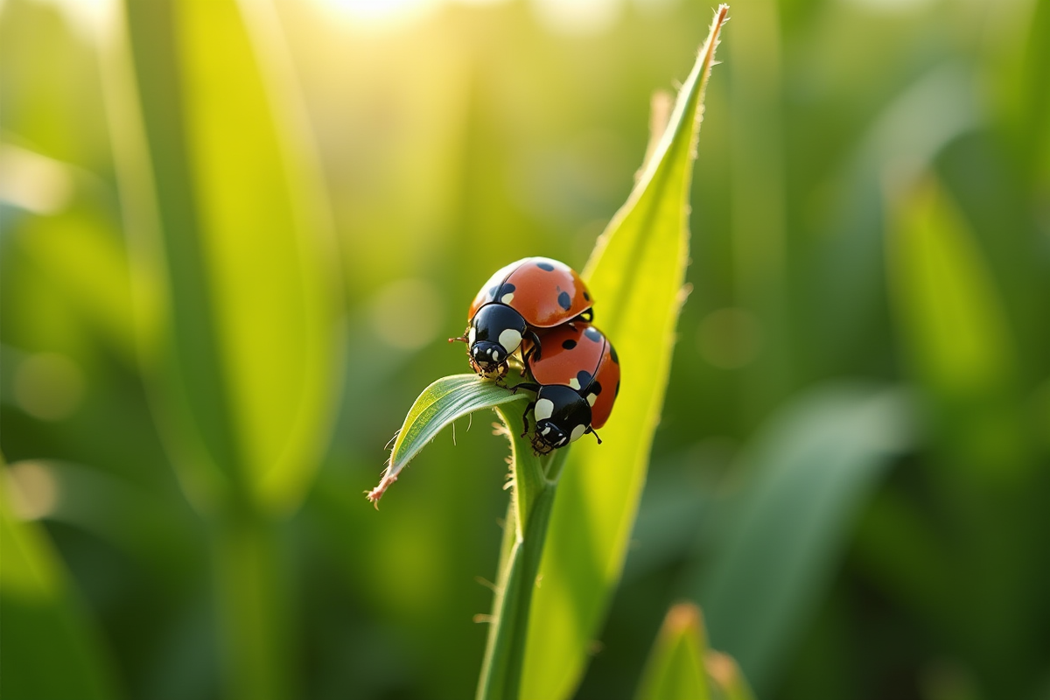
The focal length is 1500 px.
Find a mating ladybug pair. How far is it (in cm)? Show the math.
Position in the image: (545, 347)
Endpoints: (503, 268), (599, 442)
Apparent size = √((599 − 503)² + (442 − 268)²) = 199 px
Actual size ≈ 1.1 cm
Depth = focal length × actual size ÷ apparent size = 1500 × 1.1 ÷ 199 = 8.3 cm
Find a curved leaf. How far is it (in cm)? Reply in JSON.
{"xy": [440, 416], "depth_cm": 6.5}
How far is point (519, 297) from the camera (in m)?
0.083
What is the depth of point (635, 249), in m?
0.078
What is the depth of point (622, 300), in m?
0.081
